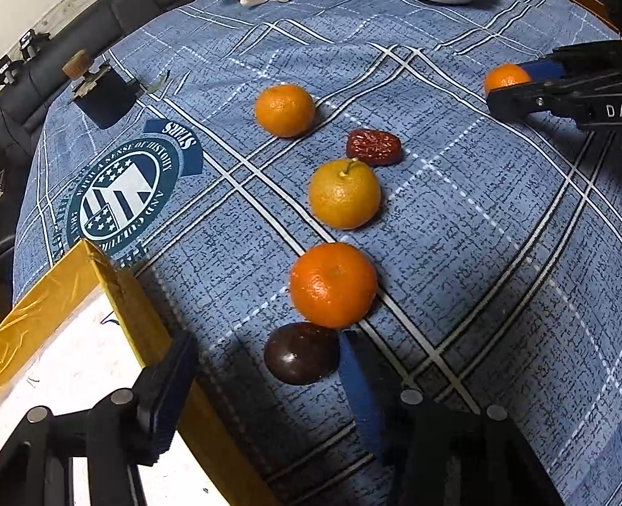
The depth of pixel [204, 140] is 8.1 inches.
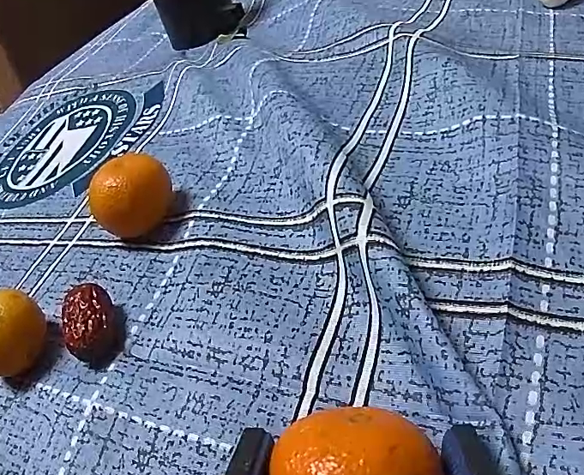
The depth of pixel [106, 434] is 5.9 inches.
